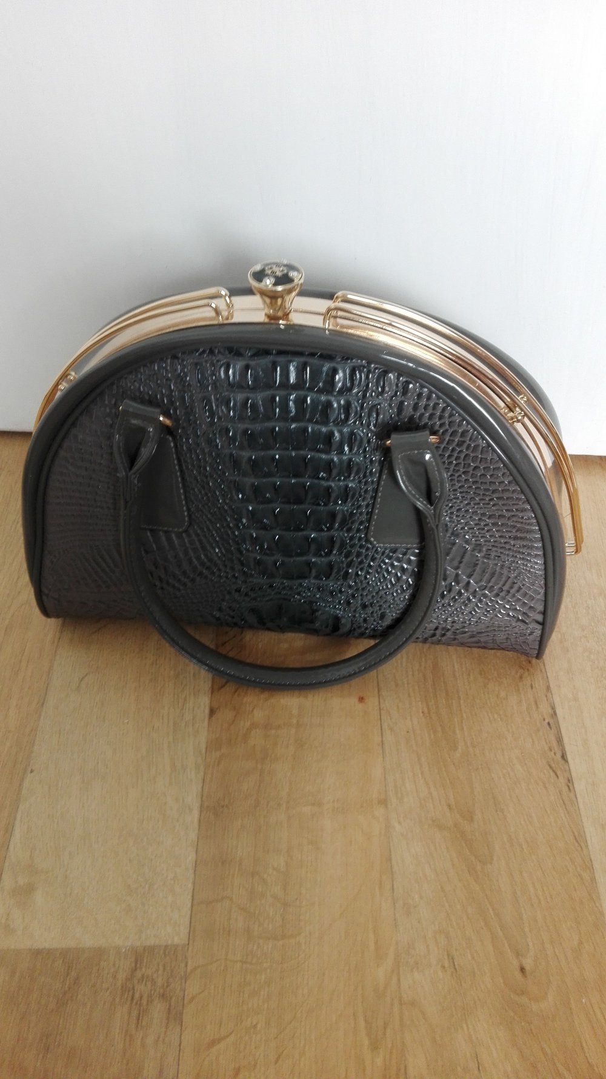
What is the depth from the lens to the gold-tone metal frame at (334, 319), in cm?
44.9
